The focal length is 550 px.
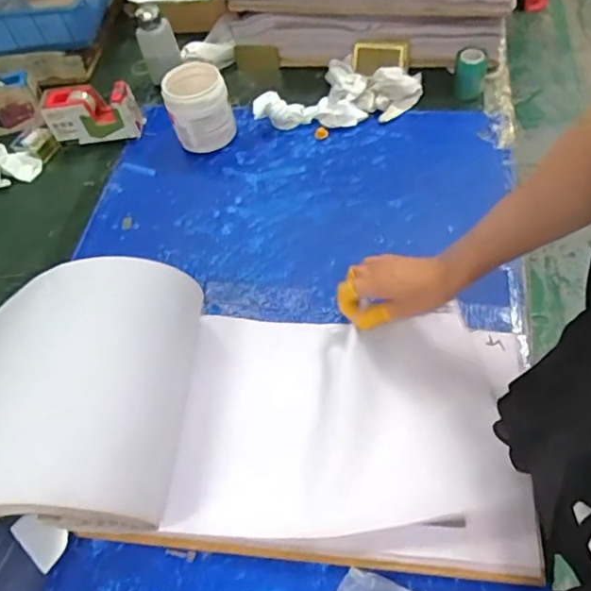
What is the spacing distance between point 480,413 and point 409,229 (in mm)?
282

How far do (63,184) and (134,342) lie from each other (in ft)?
1.476

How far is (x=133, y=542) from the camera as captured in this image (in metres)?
0.562

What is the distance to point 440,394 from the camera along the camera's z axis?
0.604 metres

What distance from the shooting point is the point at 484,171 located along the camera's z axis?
0.806 metres

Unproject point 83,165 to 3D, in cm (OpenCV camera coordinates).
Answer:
(-35.2, -21.6, 91.9)

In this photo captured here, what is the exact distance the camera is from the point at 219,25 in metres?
1.024

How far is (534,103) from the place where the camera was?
1.991 m

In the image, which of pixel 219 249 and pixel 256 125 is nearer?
pixel 219 249

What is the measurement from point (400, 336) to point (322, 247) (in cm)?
19.0

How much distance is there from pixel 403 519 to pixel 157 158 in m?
0.662

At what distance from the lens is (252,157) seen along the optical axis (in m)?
0.877

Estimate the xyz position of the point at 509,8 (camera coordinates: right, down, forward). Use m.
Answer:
(0.334, -0.449, 0.851)

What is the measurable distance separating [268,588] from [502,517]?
0.766 ft

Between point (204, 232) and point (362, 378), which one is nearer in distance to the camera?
point (362, 378)

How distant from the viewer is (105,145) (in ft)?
3.033

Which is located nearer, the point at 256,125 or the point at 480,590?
the point at 480,590

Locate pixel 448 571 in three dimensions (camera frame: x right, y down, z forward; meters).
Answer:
(0.145, 0.260, 0.510)

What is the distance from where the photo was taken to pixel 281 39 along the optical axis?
97.4 centimetres

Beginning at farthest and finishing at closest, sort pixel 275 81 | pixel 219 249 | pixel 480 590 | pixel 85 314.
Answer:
pixel 275 81 → pixel 219 249 → pixel 85 314 → pixel 480 590

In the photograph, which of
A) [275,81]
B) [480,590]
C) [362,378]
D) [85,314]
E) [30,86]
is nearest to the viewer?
[480,590]

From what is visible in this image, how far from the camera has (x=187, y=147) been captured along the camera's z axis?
0.887 meters

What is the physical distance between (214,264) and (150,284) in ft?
0.615
